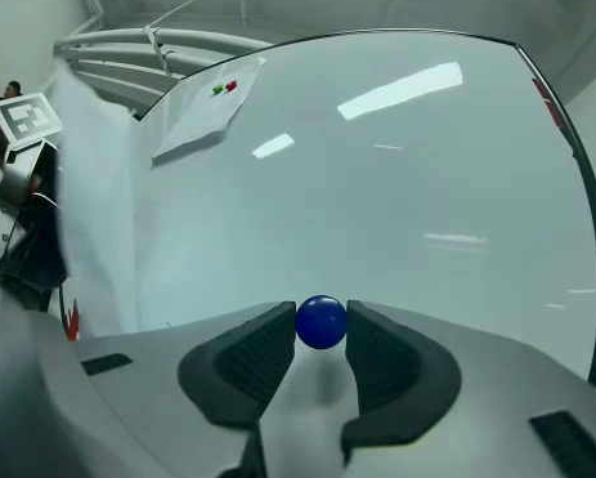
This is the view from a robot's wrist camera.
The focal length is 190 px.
Operator: Compare the depth of the small blue magnet at [322, 324] and pixel [238, 169]. Which is farther?
Robot: pixel [238, 169]
Operator: Range to pixel [409, 268] (cm)? Round it.
Robot: 11
Operator: Any idea how far the small blue magnet at [322, 324] is from pixel [409, 52] (cm)? Round it.
Robot: 40
Operator: Any idea how far pixel [238, 169] is from pixel [382, 61] (cm)? Round it.
Robot: 28
